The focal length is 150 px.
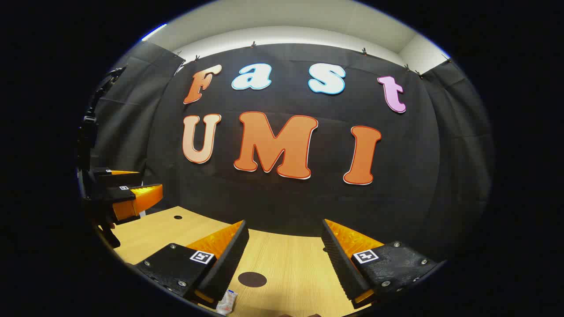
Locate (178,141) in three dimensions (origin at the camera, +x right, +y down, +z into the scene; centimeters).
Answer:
(-58.9, -21.0, 68.5)

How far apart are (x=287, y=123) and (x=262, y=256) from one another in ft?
1.959

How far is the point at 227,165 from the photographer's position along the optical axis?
2.081 feet

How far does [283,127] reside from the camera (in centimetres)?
53.5

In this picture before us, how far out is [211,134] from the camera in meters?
0.622

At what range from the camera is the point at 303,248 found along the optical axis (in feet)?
1.776

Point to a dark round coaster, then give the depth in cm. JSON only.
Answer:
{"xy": [252, 278], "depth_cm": 33.1}

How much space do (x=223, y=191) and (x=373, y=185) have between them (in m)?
0.684

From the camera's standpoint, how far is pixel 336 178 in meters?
0.532

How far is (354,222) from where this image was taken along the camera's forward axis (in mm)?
555

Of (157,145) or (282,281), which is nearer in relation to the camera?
(282,281)

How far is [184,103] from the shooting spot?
64.7 cm

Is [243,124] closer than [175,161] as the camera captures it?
Yes

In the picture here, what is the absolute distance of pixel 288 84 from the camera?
1.655ft

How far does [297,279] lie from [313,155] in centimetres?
50.8

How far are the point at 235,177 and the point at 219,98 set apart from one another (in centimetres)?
45.4

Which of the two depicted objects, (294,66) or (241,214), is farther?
(241,214)

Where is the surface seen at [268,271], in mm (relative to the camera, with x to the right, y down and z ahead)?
(-36, 380, 378)
